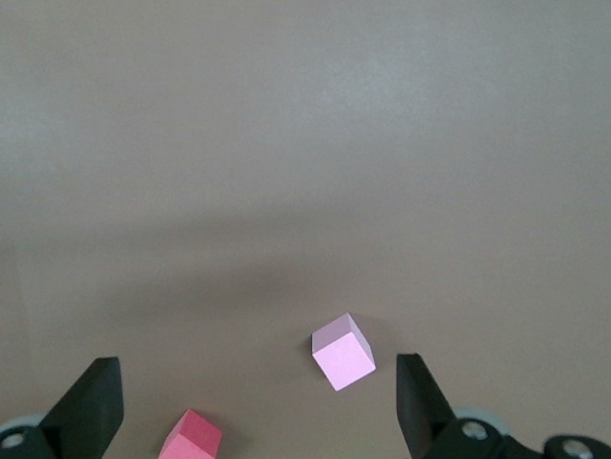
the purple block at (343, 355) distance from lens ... 59 cm
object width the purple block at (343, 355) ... 7 cm
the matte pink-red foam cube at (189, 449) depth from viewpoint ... 62 cm
